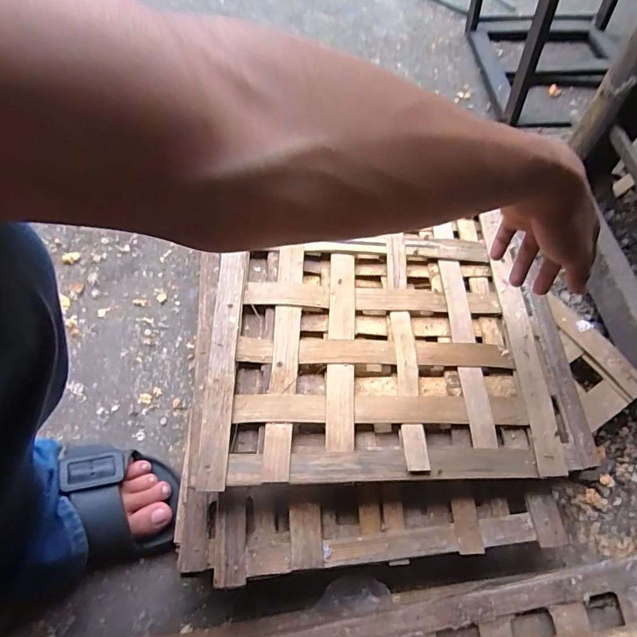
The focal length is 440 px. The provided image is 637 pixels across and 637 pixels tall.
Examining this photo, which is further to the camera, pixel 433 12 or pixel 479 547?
pixel 433 12

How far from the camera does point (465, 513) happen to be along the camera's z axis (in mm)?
421

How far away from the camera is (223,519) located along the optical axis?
1.359 feet

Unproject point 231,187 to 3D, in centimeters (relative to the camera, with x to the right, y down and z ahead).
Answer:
(-2.7, -4.2, 15.5)

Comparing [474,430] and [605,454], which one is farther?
[605,454]

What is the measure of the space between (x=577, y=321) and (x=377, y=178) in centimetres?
50.1

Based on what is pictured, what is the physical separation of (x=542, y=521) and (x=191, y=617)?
36.4 centimetres

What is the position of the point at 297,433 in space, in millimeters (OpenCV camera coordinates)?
(-20, 119, 449)

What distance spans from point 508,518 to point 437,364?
0.568 ft

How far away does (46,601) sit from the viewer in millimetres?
436

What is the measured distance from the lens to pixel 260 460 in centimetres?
41.3

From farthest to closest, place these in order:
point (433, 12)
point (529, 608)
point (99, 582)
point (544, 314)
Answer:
point (433, 12) > point (544, 314) > point (99, 582) > point (529, 608)

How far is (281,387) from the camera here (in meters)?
0.456

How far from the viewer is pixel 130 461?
501 millimetres

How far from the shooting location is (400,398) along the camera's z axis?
1.481 ft

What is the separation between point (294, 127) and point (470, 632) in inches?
18.00

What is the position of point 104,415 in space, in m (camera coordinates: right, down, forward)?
(-0.250, 0.118, 0.550)

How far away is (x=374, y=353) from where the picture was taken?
476mm

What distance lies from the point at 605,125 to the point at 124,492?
75.0 cm

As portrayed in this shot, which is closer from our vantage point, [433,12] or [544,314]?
[544,314]

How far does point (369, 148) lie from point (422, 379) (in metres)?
0.331

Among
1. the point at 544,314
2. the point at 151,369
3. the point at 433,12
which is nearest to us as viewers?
the point at 544,314

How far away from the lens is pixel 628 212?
0.710 meters
